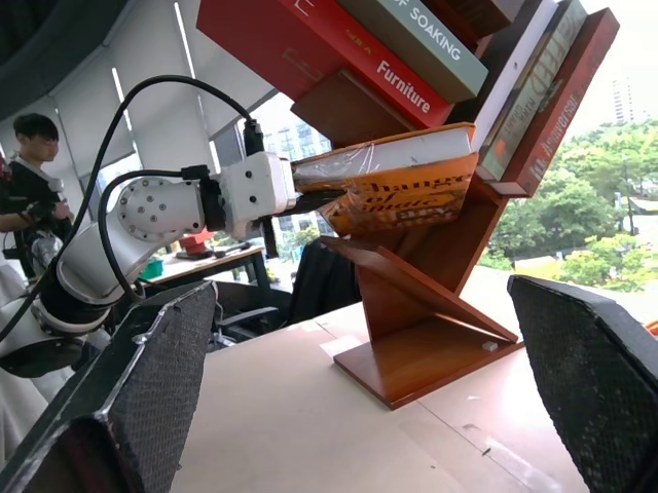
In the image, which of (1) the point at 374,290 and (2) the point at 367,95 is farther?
(1) the point at 374,290

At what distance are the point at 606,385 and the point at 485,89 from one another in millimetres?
406

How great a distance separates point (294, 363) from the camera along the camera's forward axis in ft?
1.948

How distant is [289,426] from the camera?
439 mm

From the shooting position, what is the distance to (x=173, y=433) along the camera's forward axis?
7.2 cm

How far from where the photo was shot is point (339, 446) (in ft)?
1.288

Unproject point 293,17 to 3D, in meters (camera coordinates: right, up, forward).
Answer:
(-0.024, 0.186, 0.323)

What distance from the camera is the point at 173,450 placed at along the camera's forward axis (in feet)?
0.237

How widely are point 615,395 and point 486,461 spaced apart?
0.326m

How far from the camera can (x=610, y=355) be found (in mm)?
65

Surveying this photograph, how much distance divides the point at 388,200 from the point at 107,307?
0.287 metres

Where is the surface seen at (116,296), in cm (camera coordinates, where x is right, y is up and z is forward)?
(-18.7, -4.5, 36.3)

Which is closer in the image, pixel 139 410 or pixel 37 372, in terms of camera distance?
pixel 139 410

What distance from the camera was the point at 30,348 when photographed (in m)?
0.356

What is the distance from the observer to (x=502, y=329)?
0.507 m

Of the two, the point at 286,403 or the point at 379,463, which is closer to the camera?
the point at 379,463

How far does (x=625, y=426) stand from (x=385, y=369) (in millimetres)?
464
